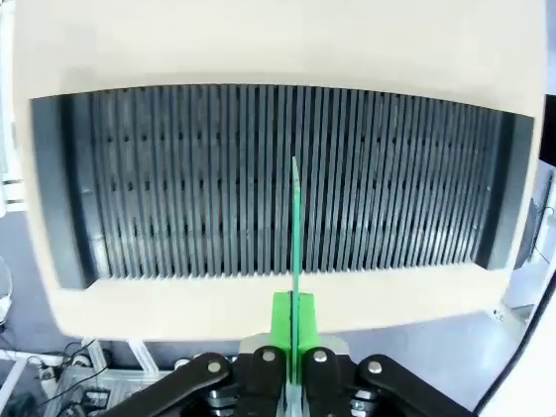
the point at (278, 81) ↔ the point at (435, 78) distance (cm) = 16.0
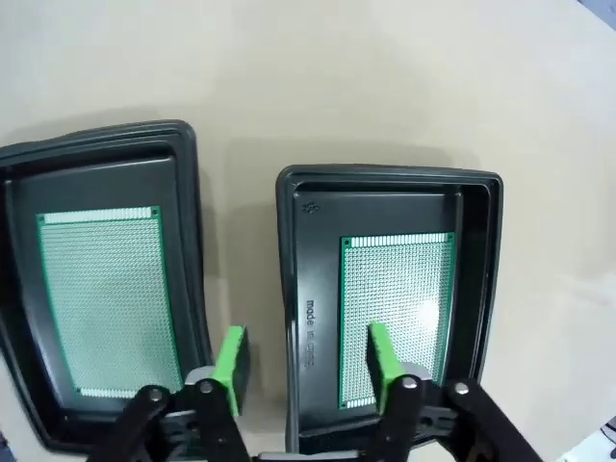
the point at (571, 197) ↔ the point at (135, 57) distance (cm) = 35.3
